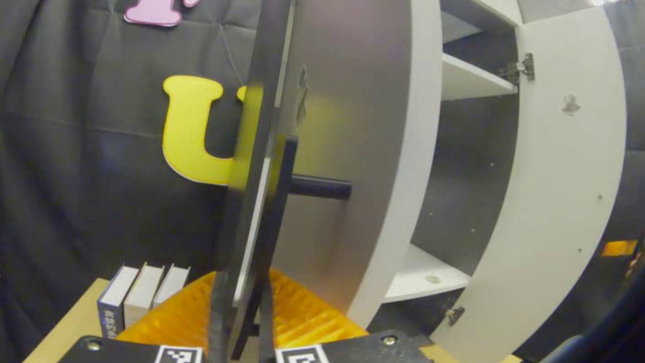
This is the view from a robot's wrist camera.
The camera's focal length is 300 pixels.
Of point x=177, y=192 and point x=310, y=340, the one with the larger depth is point x=177, y=192.
The distance from the camera to point x=66, y=127 is 27 cm.
With point x=310, y=334 set to zero depth, point x=205, y=32 sits at 24 cm.
The distance between the lens and point x=24, y=187 is 26 cm.
